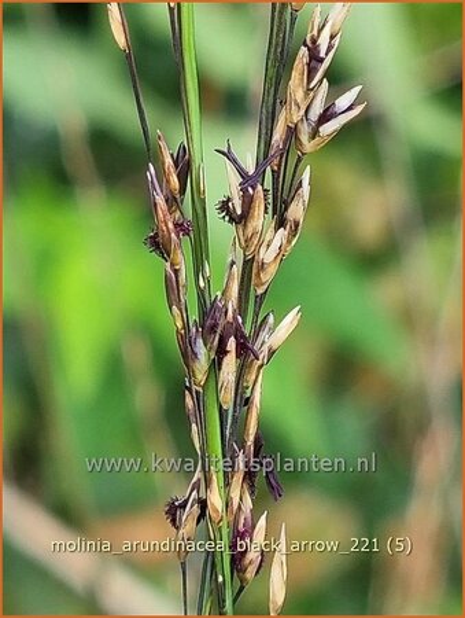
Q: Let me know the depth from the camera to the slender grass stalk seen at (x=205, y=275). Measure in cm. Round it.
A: 9
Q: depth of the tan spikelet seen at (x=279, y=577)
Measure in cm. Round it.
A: 10
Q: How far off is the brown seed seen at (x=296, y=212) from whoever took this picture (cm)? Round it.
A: 9
